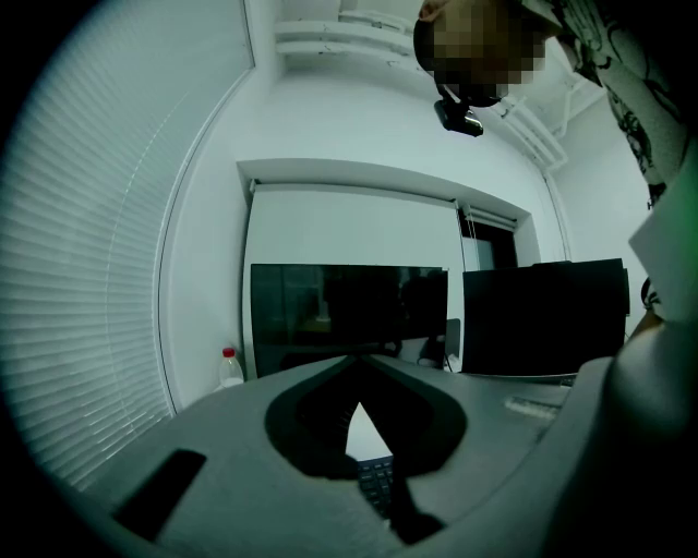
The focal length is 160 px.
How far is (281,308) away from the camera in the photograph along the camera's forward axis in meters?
0.429

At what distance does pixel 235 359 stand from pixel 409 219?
3.265 feet

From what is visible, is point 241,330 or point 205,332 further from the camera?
point 241,330

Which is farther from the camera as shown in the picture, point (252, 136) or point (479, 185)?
point (479, 185)

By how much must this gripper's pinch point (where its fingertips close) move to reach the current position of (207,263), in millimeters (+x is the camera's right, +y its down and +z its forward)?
(-575, -108, 415)

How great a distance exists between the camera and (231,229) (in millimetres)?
683

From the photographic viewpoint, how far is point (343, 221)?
819 millimetres

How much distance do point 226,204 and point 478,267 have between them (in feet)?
5.738

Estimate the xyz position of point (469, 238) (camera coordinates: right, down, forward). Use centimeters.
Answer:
(95.6, -31.7, 115.8)

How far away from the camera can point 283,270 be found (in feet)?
1.415

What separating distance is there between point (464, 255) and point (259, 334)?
3.758 feet

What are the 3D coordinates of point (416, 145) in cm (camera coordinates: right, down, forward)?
(38.2, -78.7, 79.2)

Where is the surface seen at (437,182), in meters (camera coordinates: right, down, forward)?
(0.498, -0.550, 0.817)

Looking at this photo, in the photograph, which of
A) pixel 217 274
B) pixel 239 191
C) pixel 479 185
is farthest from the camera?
pixel 479 185

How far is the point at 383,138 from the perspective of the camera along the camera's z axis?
75.8 cm

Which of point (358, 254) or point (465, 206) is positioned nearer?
point (358, 254)

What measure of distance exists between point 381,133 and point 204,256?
1079mm

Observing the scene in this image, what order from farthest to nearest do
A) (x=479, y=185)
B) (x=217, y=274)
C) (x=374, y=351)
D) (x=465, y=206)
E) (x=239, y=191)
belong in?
(x=465, y=206) > (x=479, y=185) > (x=239, y=191) > (x=217, y=274) > (x=374, y=351)

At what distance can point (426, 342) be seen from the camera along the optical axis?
0.486 m

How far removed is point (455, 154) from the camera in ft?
2.775

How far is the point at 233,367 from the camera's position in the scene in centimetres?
34.9

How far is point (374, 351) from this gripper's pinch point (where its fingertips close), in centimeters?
39.2

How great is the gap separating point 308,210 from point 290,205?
0.323 ft

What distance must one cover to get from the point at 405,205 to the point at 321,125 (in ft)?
2.168

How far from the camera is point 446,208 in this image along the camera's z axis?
0.942 m

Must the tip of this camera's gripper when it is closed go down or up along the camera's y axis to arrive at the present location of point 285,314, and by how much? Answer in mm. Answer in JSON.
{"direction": "down", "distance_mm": 50}

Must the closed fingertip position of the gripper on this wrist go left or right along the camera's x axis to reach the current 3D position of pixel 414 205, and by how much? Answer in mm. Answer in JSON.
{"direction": "right", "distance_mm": 367}
